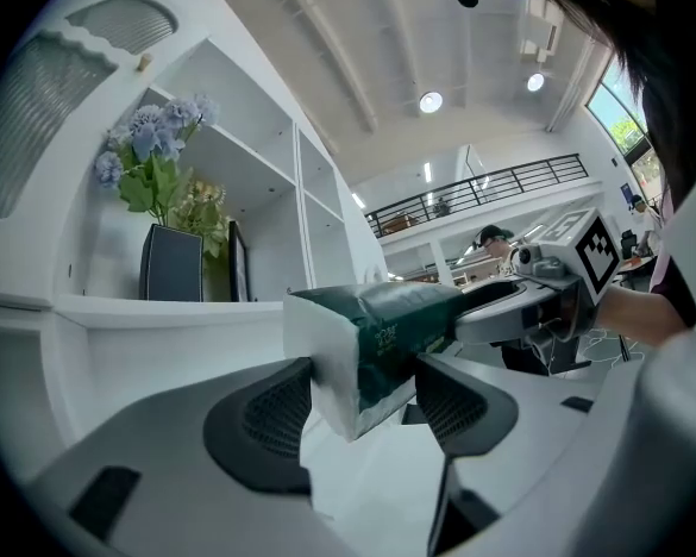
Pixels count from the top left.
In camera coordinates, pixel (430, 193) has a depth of 427.4 centimeters.
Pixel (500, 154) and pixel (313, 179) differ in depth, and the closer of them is pixel (313, 179).
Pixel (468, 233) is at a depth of 372.3 centimeters.
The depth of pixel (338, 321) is 7.7 centimeters.
